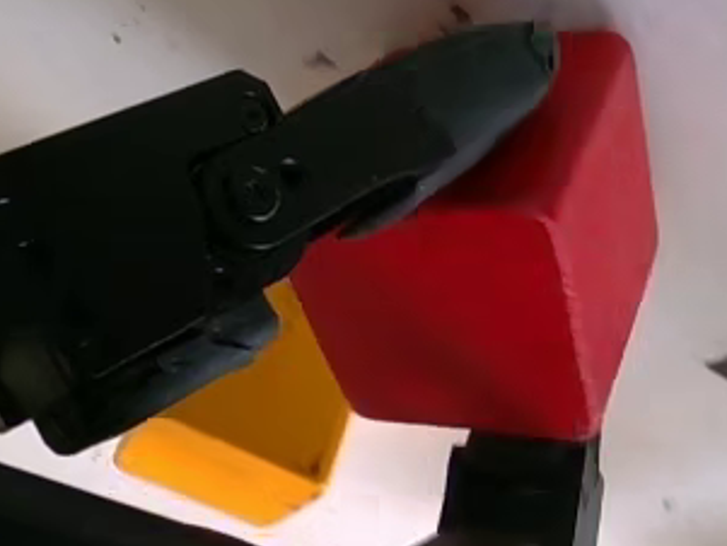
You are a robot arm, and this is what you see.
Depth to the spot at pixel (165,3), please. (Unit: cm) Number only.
18.8
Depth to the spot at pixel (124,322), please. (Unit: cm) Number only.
8.7
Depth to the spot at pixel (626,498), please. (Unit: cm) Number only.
29.0
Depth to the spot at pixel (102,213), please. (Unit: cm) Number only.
8.7
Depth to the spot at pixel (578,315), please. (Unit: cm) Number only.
13.3
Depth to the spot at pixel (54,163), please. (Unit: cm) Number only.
8.5
